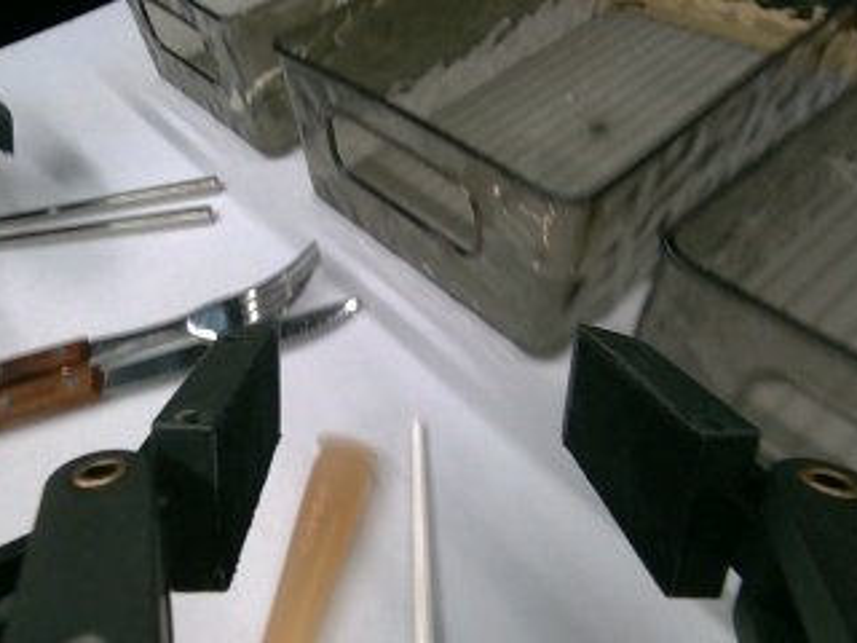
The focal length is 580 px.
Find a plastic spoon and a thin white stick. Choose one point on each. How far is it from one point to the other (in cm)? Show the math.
Plastic spoon: pixel (320, 534), depth ≈ 17.4 cm
Thin white stick: pixel (419, 534), depth ≈ 18.1 cm
Offset in the image plane ≈ 3.0 cm
Depth offset = 18.1 - 17.4 = 0.7 cm
Total distance = sqrt(offset in the image plane^2 + depth offset^2) = sqrt(3.0^2 + 0.7^2) = 3.1 cm
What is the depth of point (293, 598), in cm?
16.8
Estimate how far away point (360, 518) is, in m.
0.186
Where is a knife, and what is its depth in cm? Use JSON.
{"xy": [33, 395], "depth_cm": 22.5}
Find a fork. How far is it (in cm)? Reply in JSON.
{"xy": [81, 360], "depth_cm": 23.5}
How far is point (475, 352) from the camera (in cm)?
22.0
